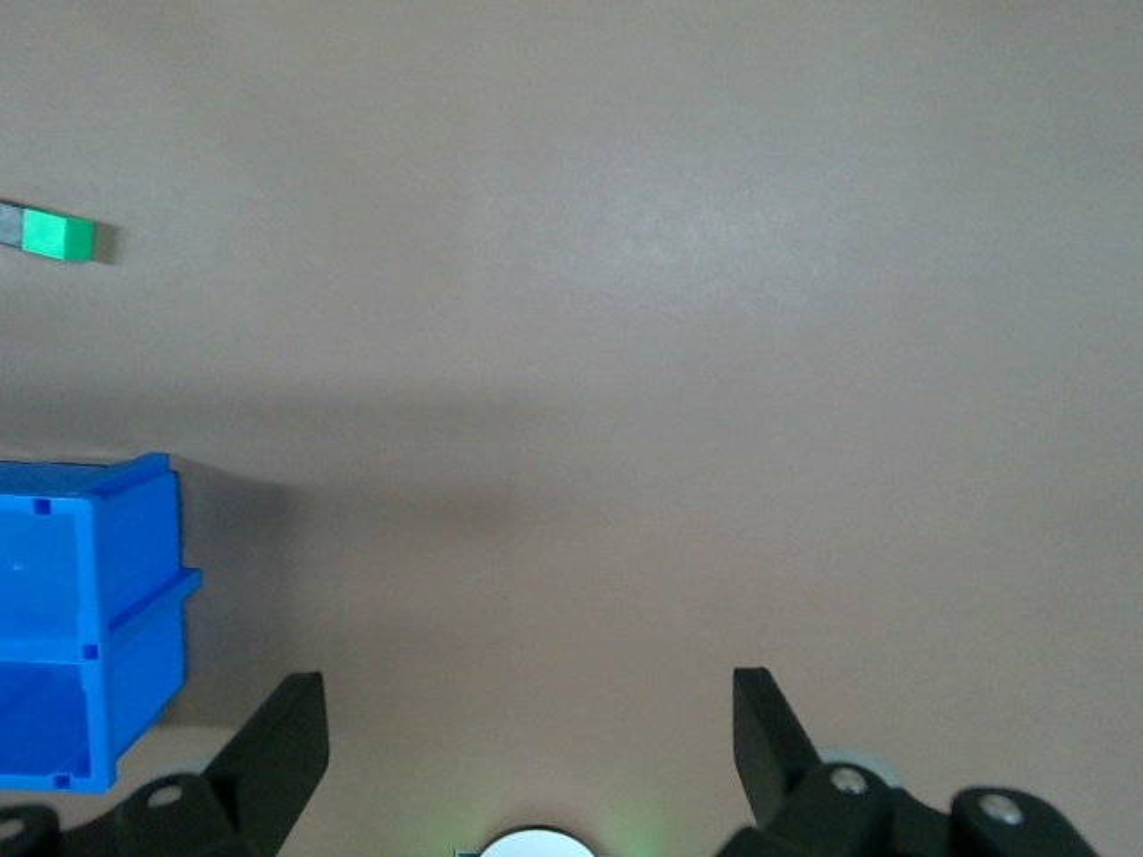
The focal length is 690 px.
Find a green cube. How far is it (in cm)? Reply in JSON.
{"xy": [58, 236], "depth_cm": 58.1}
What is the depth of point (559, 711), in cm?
70.7
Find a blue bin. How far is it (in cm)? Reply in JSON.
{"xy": [97, 584], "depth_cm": 52.5}
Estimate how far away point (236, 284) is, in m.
0.629
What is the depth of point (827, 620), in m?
0.685
